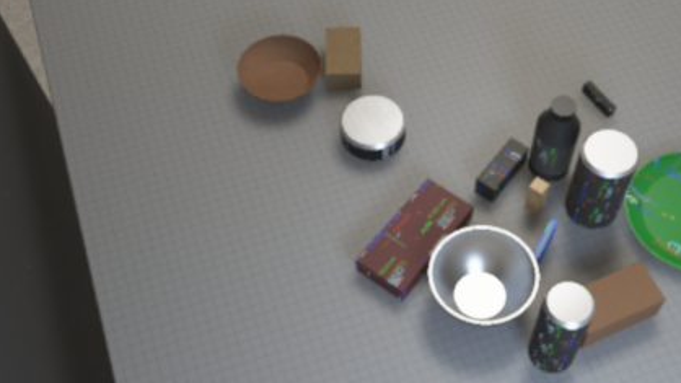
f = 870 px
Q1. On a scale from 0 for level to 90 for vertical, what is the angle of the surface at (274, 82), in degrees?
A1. 0

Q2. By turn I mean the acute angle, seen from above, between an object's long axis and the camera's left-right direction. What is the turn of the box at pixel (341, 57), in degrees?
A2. 90

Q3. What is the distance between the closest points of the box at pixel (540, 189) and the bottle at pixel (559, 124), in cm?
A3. 3

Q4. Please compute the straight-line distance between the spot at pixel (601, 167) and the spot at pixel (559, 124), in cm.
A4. 8

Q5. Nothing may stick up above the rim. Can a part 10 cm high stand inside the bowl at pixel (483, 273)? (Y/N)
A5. N.

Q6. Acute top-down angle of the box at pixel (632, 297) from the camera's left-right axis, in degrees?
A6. 23

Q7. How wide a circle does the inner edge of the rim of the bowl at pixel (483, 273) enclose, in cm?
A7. 12

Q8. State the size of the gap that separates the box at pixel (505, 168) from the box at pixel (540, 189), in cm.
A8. 4

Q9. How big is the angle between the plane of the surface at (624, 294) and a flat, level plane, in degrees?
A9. 0

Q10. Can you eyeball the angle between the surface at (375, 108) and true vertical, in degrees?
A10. 90

